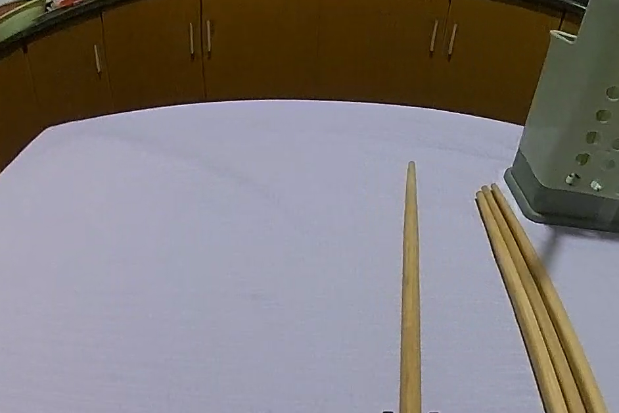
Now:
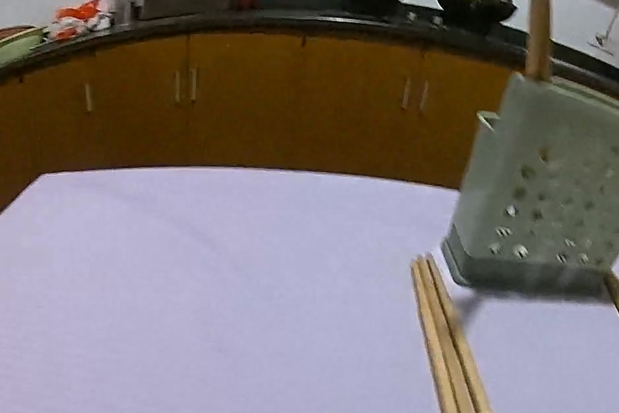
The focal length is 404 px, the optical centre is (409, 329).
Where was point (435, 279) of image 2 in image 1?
[506, 213]
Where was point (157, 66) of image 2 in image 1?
[169, 21]
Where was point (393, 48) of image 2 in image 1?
out of view
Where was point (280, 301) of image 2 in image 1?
[326, 236]
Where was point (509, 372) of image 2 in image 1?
[598, 320]
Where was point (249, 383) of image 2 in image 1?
[293, 335]
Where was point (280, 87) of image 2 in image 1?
[301, 33]
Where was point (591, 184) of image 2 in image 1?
out of view
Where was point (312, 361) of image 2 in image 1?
[372, 306]
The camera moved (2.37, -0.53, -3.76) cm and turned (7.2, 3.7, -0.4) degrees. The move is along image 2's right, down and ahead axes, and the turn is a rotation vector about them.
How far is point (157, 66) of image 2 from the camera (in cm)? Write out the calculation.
In image 1: (169, 21)
Lens distortion: too large to triangulate
Depth ≈ 91.4 cm
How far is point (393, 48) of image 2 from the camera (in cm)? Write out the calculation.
In image 1: out of view, so can't triangulate
Depth ≈ 105.4 cm
